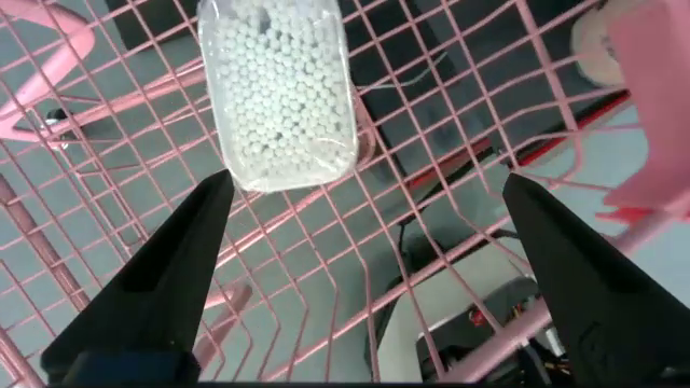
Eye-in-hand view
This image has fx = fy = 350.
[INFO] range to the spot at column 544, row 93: 347 mm
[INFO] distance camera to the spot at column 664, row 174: 144 mm
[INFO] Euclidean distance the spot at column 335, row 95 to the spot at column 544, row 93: 285 mm
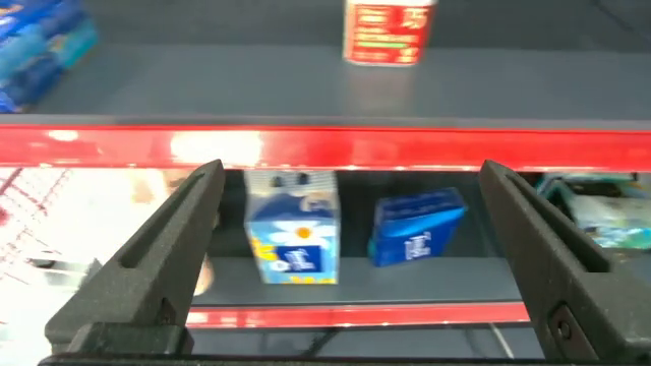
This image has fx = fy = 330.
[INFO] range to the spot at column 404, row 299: 620 mm
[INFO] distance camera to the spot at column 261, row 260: 565 mm
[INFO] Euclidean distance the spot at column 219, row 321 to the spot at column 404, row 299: 344 mm
